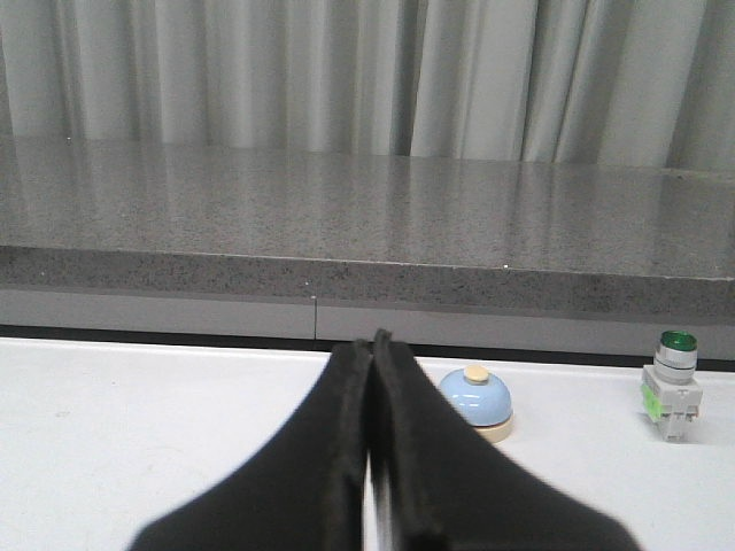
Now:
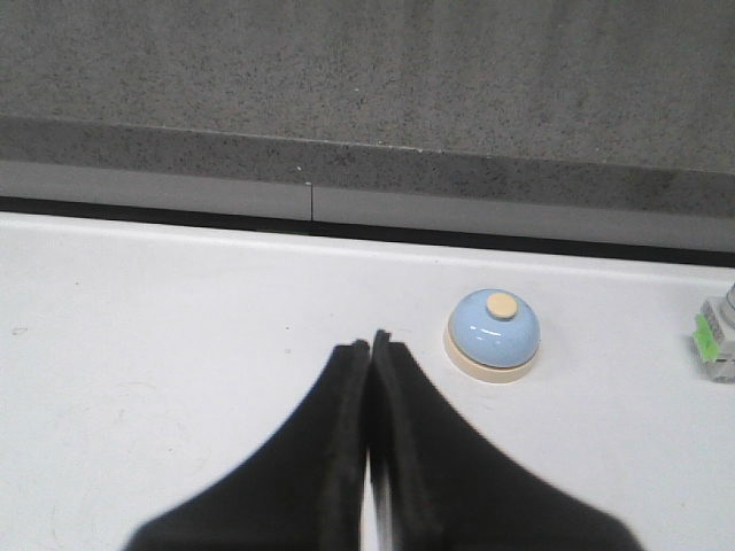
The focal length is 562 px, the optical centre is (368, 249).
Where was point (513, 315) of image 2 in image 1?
[487, 379]
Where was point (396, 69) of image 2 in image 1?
[381, 226]
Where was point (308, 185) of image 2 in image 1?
[313, 300]
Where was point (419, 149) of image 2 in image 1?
[401, 263]
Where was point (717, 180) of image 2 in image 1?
[633, 282]
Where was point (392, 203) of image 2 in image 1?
[381, 316]
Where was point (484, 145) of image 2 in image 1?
[450, 262]
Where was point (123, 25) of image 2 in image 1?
[170, 205]
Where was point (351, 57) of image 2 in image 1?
[346, 220]
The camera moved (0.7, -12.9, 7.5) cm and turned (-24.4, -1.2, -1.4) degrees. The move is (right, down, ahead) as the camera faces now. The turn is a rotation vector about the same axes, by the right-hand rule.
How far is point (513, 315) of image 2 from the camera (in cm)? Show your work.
Match in image 1: (487, 379)
Lens distortion: small
Without the rotation = (487, 379) rotated by (24.4, 1.2, 1.4) degrees = (498, 139)
Parallax in y = 139 - 315 = -176 px
Pixels from centre = 139 - 249 = -110 px
Depth = (focal length · move down - pixels from centre · move ahead) / parallax = (562 · (-12.9) - (-110) · 7.5) / (-176) = (-7249.8 - (-825)) / (-176) = -6424.8 / (-176) = 36.5 cm
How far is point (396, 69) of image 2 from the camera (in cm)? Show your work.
Match in image 1: (381, 226)
Lens distortion: small
Without the rotation = (381, 226) rotated by (24.4, 1.2, 1.4) degrees = (399, -34)
Parallax in y = -34 - 69 = -103 px
Pixels from centre = -34 - 249 = -283 px
Depth = (focal length · move down - pixels from centre · move ahead) / parallax = (562 · (-12.9) - (-283) · 7.5) / (-103) = (-7249.8 - (-2122.5)) / (-103) = -5127.3 / (-103) = 49.8 cm
